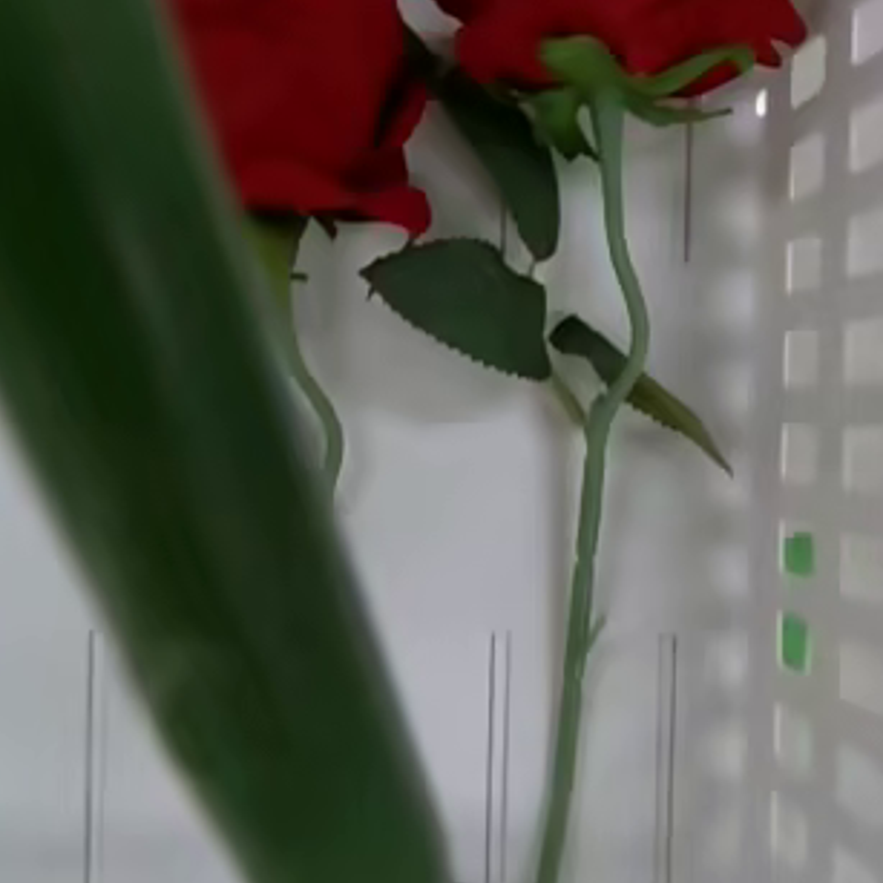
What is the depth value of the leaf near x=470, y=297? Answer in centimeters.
27.4 cm
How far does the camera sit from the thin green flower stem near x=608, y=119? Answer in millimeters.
270 mm
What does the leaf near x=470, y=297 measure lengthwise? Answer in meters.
0.043 m
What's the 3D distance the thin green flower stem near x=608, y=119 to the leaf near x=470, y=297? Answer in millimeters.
54 mm
